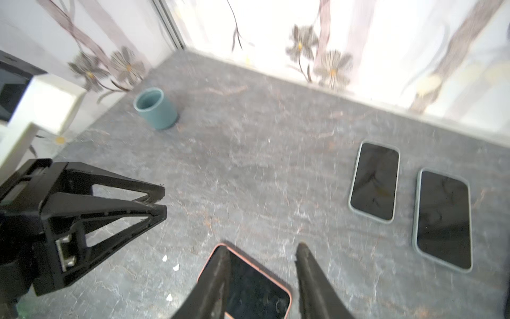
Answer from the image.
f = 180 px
**need to line the fingers up with the salmon-pink phone case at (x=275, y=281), which way, left or right?**
right

